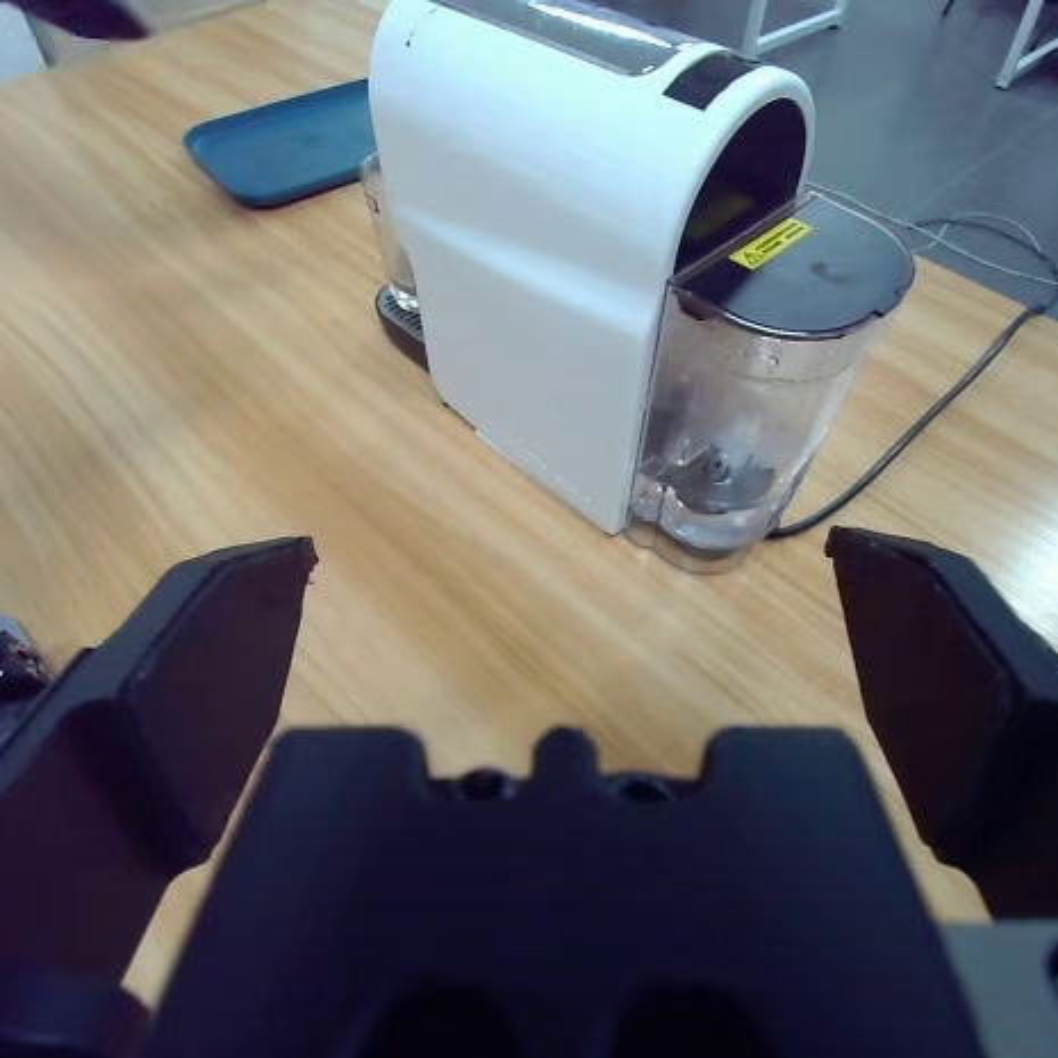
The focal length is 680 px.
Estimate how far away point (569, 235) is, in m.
0.286
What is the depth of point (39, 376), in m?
0.464
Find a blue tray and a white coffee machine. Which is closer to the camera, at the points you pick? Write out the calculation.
Blue tray: at (290, 149), depth ≈ 64.8 cm
White coffee machine: at (615, 240), depth ≈ 27.1 cm
Depths: 27.1 < 64.8
Answer: white coffee machine
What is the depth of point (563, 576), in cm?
38.7
